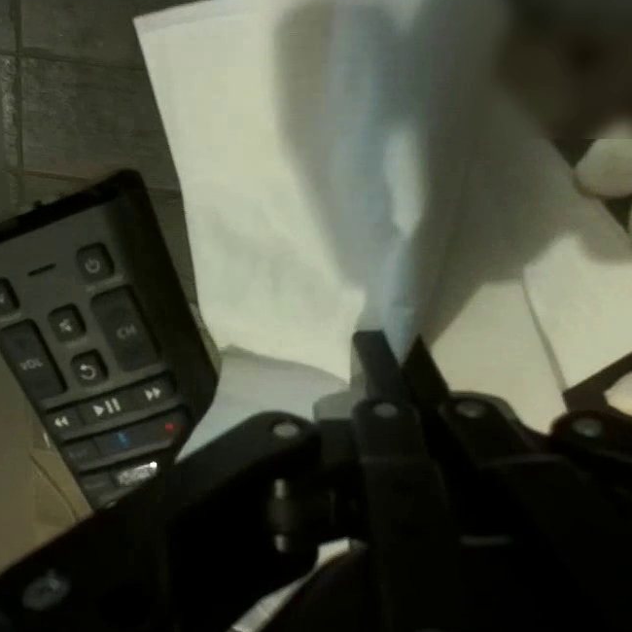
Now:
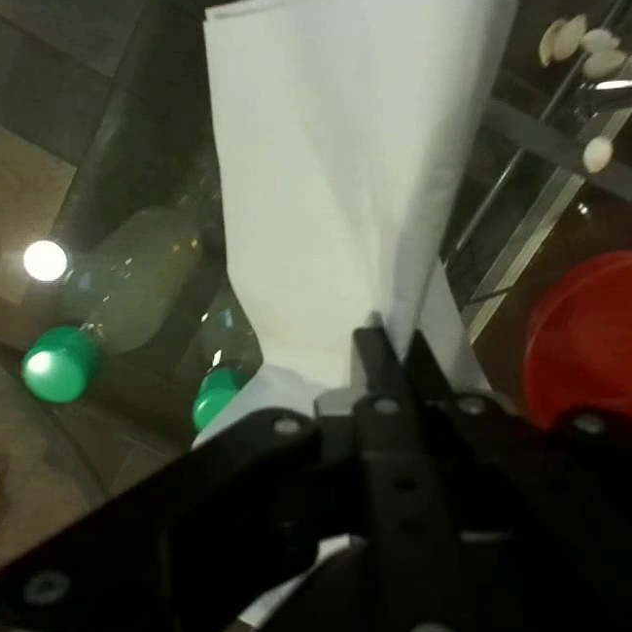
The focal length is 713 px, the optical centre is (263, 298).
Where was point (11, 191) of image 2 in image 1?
hidden
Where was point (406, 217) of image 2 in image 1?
moved
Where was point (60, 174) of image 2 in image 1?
hidden
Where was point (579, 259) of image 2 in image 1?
out of view
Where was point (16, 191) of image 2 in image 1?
hidden
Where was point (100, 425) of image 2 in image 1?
out of view
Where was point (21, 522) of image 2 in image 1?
out of view
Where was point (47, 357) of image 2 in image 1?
out of view
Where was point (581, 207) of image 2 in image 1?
out of view
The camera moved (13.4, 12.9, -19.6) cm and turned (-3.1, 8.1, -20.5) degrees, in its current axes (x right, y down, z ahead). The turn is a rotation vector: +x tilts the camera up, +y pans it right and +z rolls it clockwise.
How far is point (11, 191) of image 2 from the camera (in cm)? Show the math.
Same point in image 1: hidden, so can't triangulate
Depth ≈ 43.8 cm
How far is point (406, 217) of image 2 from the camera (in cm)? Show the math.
Same point in image 1: it moved, so can't triangulate
Depth ≈ 15.6 cm
